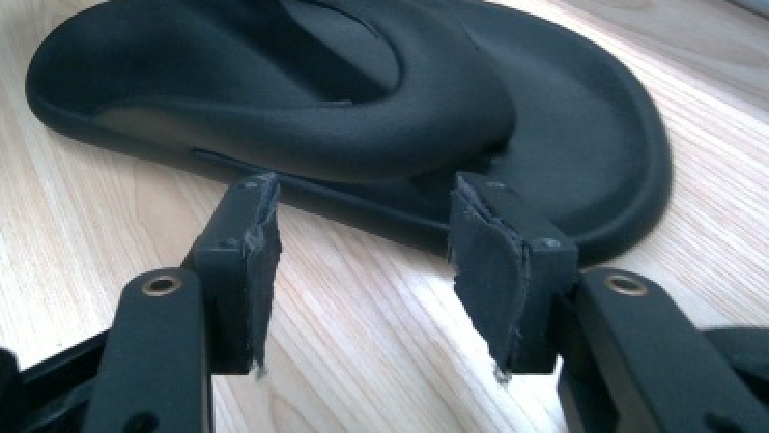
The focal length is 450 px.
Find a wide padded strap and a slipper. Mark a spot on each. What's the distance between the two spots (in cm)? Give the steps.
Wide padded strap: pixel (386, 137), depth: about 10.9 cm
Slipper: pixel (363, 88), depth: about 16.0 cm
Gap in the image plane: about 2.3 cm
Depth gap = 16.0 - 10.9 = 5.1 cm
Distance = sqrt(gap in the image plane^2 + depth gap^2) = sqrt(2.3^2 + 5.1^2) = 5.6 cm
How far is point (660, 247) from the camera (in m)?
0.150
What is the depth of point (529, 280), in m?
0.073
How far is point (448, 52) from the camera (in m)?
0.125
